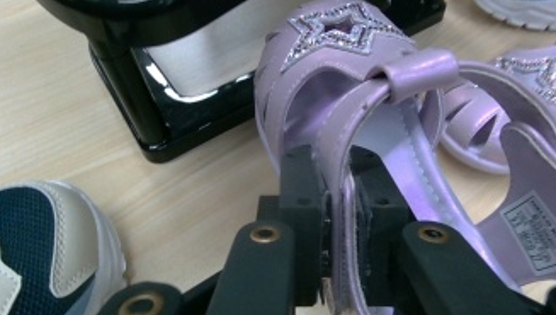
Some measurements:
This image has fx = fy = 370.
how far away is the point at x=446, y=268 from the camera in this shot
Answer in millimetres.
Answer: 61 mm
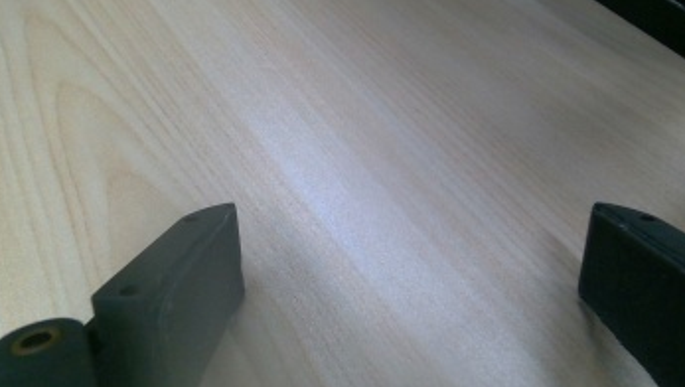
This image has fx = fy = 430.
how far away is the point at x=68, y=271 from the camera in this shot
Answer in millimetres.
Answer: 110 mm
